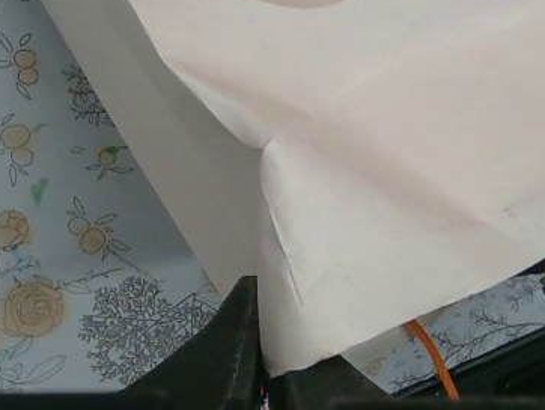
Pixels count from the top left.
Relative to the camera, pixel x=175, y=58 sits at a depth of 0.10 m.
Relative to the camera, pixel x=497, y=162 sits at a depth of 0.10 m.
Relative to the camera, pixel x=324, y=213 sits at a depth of 0.09 m.
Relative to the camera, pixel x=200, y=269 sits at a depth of 0.31 m.
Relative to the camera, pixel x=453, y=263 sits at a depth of 0.10 m.
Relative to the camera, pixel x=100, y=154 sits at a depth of 0.29 m.
